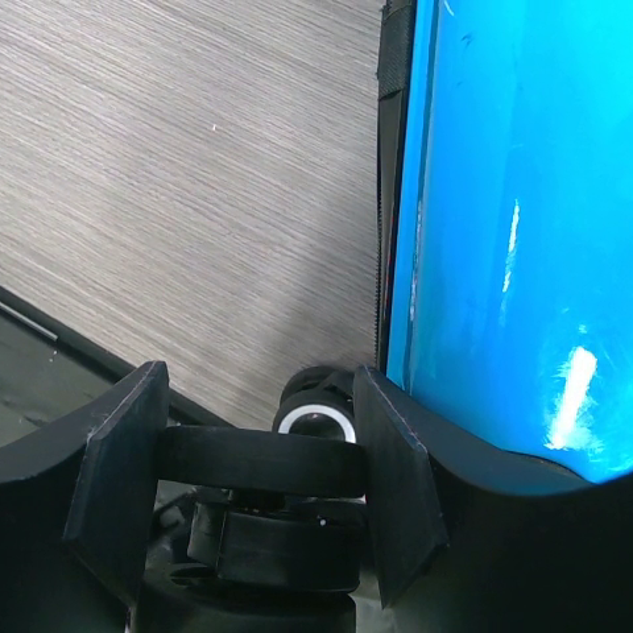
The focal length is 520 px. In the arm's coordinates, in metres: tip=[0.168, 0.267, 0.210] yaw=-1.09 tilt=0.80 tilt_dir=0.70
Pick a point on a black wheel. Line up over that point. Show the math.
Black wheel: pixel (313, 412)
Spot straight below the gripper: (332, 316)
Gap right in the picture: about -0.005 m
Gap up in the picture: about -0.050 m
Picture right, in the arm's axes = (cos(yaw), sin(yaw)) = (cos(-1.09), sin(-1.09)) = (0.462, -0.887)
Picture up, in the arm's axes = (-sin(yaw), cos(yaw)) = (0.887, 0.462)
Move = gap right * picture right + gap up * picture up = -0.005 * (0.462, -0.887) + (-0.050) * (0.887, 0.462) = (-0.047, -0.019) m
Target = tip + move = (0.168, 0.267) + (-0.047, -0.019) = (0.121, 0.248) m
Length of the move = sqrt((-0.047)^2 + (-0.019)^2) = 0.051 m
Lined up before moving (within 0.02 m)? 0.051 >= 0.02, so no
